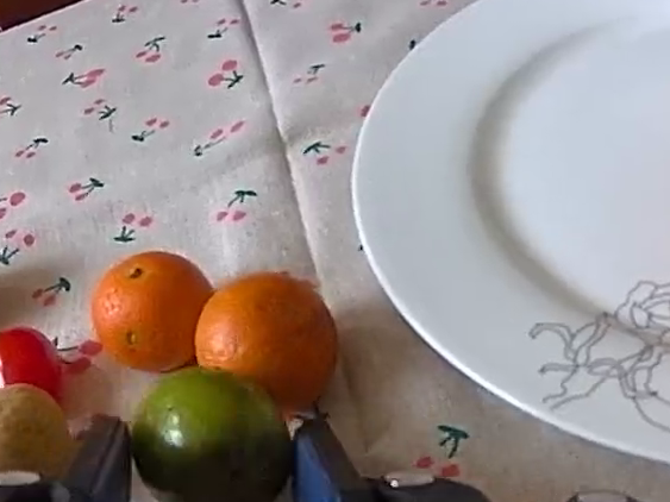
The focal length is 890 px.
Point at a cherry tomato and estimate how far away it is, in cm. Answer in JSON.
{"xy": [24, 361], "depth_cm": 21.3}
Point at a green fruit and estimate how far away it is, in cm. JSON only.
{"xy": [211, 444], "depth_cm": 13.6}
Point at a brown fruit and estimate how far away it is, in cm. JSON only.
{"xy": [11, 434], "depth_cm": 18.3}
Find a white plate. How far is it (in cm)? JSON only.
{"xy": [517, 170], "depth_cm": 22.0}
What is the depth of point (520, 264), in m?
0.192
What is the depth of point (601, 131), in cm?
22.0
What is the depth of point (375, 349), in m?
0.195
